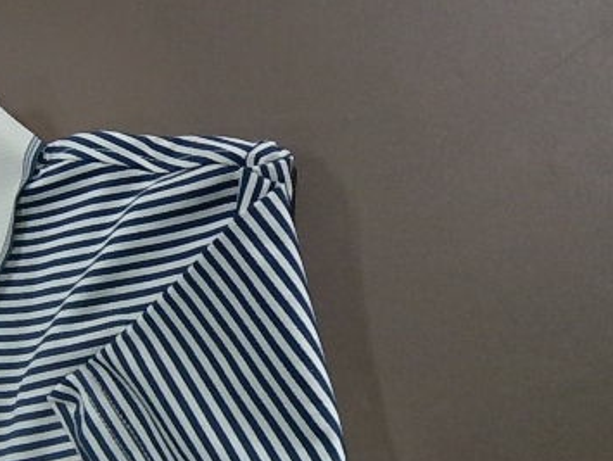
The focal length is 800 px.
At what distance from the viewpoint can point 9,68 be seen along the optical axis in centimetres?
39.9

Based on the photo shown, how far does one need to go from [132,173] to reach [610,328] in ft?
0.669

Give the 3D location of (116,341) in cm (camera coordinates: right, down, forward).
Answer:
(-7.8, 4.6, 32.6)

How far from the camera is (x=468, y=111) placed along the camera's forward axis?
12.28 inches

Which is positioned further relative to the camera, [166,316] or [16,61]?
[16,61]

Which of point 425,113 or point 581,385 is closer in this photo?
point 581,385

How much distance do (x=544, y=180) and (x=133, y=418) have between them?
18.5cm

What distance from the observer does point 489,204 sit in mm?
298

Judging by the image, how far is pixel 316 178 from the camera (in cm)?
32.7

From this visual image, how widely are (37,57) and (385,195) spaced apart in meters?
0.197

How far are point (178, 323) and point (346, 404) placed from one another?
0.075 m

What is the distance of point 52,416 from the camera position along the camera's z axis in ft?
1.078

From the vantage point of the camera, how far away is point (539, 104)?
0.995 feet

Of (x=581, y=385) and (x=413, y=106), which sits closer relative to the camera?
(x=581, y=385)

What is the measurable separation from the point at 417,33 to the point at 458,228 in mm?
85

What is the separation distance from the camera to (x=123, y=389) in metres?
0.324

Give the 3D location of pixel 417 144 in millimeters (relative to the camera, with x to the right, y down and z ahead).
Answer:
(43, -34, 315)

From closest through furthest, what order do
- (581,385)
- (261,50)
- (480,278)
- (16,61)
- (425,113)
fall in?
1. (581,385)
2. (480,278)
3. (425,113)
4. (261,50)
5. (16,61)

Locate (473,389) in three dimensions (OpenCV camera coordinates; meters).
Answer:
(0.059, 0.056, 0.280)

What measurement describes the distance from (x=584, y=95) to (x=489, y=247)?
66 mm

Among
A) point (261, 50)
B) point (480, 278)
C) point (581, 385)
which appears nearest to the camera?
point (581, 385)

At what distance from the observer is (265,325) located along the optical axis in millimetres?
299

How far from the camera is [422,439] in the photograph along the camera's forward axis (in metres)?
0.282
